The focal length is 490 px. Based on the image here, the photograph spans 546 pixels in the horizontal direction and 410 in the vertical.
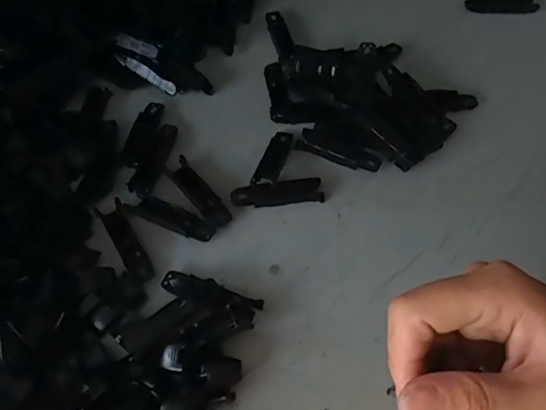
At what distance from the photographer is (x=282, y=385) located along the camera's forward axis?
0.918 ft

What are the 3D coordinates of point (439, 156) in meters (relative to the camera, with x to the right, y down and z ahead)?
(0.121, -0.035, 0.353)

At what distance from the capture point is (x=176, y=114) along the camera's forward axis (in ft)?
1.275

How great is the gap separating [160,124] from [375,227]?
0.183 metres

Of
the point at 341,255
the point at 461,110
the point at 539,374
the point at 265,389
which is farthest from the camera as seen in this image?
the point at 461,110

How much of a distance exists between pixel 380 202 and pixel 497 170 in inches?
3.65

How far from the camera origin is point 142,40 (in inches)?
15.75

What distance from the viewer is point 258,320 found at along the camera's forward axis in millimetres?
299

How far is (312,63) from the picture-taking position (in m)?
0.397

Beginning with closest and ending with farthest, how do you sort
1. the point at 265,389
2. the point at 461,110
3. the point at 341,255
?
the point at 265,389 → the point at 341,255 → the point at 461,110

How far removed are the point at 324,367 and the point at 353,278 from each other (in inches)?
2.41

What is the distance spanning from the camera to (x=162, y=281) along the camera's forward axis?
1.013ft

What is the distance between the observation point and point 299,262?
0.322 meters

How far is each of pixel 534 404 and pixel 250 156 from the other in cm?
24.9

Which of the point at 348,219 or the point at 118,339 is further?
the point at 348,219

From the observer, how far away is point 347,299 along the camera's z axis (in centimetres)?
31.1

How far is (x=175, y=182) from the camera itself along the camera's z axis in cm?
34.9

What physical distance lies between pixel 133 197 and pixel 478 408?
252mm

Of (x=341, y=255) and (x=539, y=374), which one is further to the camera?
(x=341, y=255)

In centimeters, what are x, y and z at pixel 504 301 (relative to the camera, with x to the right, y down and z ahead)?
(8.6, 3.6, 18.0)

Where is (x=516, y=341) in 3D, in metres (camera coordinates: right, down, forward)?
(0.092, 0.051, 0.183)

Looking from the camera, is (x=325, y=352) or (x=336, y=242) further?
(x=336, y=242)

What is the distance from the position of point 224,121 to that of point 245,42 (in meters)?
0.094
